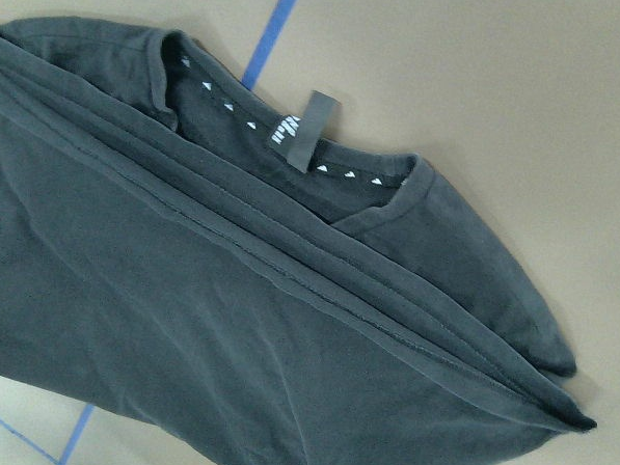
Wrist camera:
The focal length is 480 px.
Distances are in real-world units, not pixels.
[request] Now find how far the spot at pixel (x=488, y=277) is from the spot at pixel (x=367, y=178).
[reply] Around 107 mm, point to point.
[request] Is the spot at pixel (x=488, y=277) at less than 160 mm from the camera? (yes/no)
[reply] No.
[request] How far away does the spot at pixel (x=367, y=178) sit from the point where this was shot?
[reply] Roughly 323 mm.
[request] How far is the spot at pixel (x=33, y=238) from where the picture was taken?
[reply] Looks like 460 mm.
